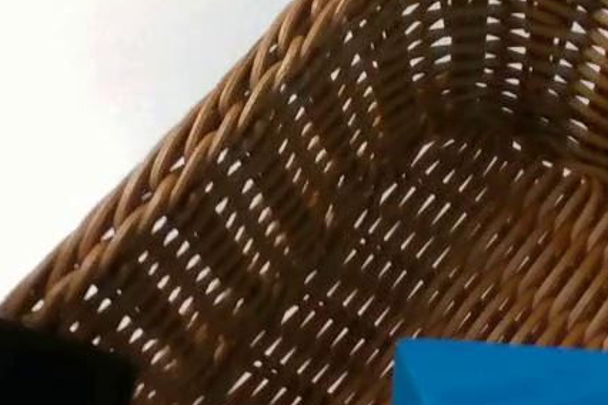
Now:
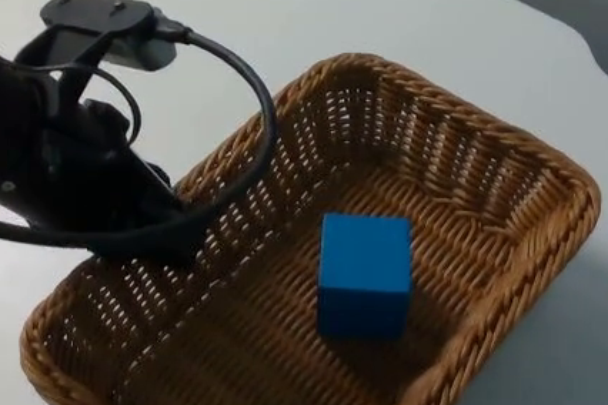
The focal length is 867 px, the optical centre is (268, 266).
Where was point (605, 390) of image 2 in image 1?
out of view
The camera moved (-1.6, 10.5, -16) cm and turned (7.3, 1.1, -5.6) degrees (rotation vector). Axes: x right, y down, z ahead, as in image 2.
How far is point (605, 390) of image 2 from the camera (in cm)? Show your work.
Same point in image 1: out of view, so can't triangulate
Depth: about 49.3 cm
